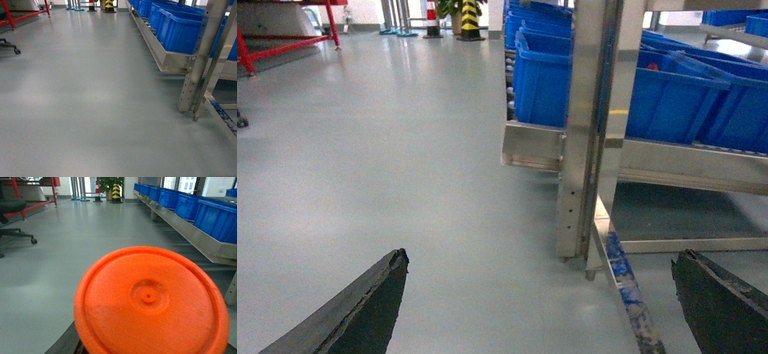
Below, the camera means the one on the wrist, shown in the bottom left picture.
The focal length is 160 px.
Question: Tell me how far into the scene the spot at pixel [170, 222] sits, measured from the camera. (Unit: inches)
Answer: 55.0 in.

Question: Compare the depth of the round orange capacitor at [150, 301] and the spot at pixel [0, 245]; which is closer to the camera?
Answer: The round orange capacitor at [150, 301].

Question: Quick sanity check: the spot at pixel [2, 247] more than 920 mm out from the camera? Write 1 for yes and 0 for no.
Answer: 1

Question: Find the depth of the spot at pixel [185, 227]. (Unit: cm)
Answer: 109.7 cm.

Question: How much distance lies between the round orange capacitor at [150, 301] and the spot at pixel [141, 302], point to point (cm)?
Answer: 0.4 cm.

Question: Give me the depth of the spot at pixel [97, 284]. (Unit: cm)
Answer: 6.8 cm.

